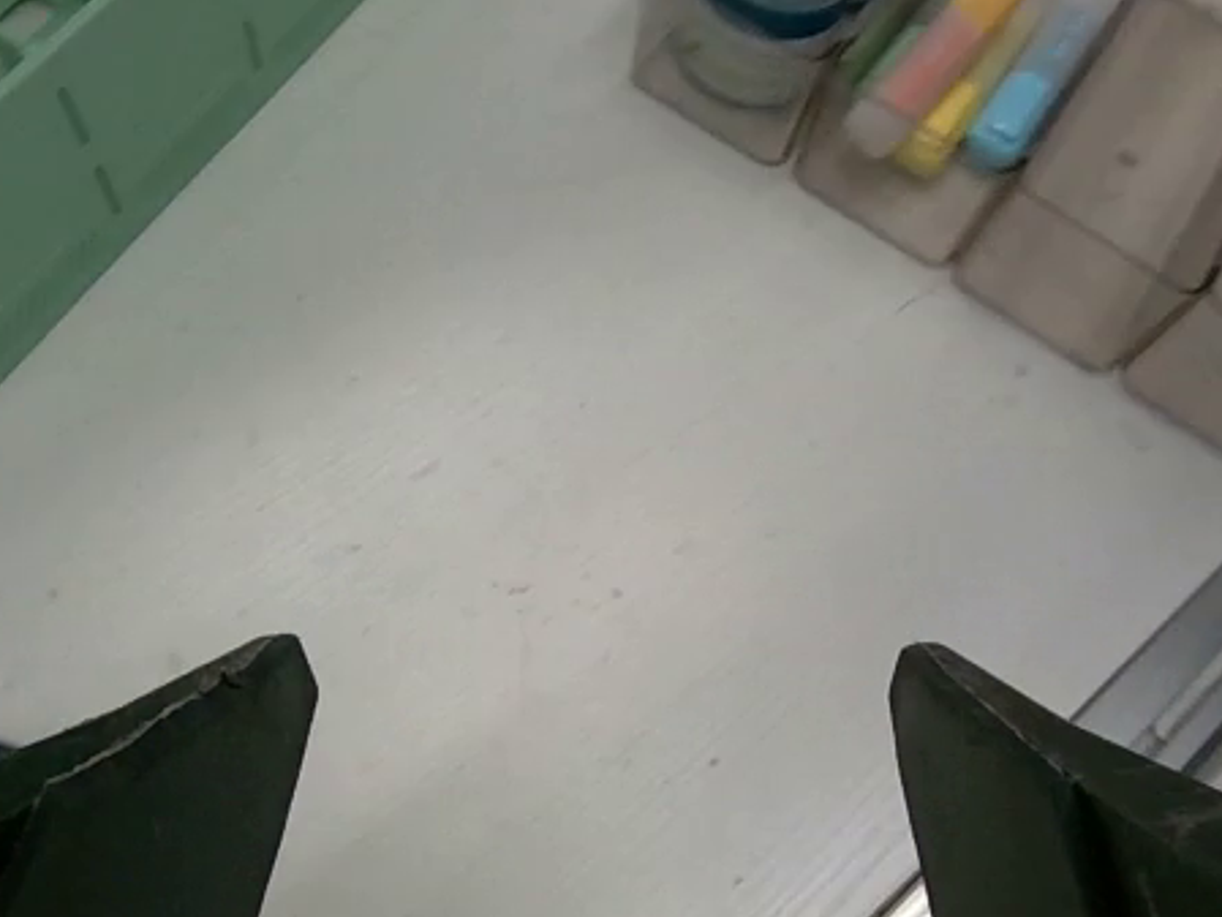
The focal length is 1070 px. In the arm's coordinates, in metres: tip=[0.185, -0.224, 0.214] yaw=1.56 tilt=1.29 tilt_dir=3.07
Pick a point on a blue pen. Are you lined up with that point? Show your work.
Blue pen: at (1002, 137)
Where the gripper would land if lowered vertically: (511, 843)
Offset right in the picture ≈ 0.189 m
Offset up in the picture ≈ 0.285 m
Picture right, in the arm's axes = (cos(yaw), sin(yaw)) = (cos(1.56), sin(1.56)) = (0.011, 1.000)
Picture up, in the arm's axes = (-sin(yaw), cos(yaw)) = (-1.000, 0.011)
Move = offset right · picture right + offset up · picture up = 0.189 · (0.011, 1.000) + 0.285 · (-1.000, 0.011) = (-0.283, 0.192) m
Goal = tip + move = (0.185, -0.224) + (-0.283, 0.192) = (-0.098, -0.032) m
Length of the move = √((-0.283)² + 0.192²) = 0.342 m
Lined up (within 0.02 m)? 0.342 ≥ 0.02, so no
